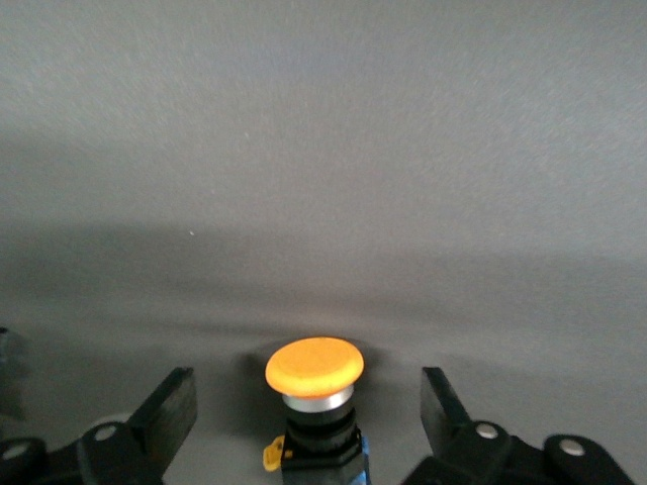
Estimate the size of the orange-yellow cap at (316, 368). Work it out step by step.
Physical size ≈ 3.8 cm
Edges: (266, 368), (363, 368)
Size in the image = 363 - 266 = 97 px
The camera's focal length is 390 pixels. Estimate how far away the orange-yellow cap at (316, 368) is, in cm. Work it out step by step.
Distance from the camera = focal length · physical size / size in the image = 390 · 3.8 / 97 = 15.3 cm
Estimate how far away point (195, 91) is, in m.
0.161
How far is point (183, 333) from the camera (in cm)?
17.7
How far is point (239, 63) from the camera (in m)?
0.159
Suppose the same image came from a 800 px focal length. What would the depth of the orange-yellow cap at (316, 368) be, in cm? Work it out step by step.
Distance from the camera = focal length · physical size / size in the image = 800 · 3.8 / 97 = 31.3 cm
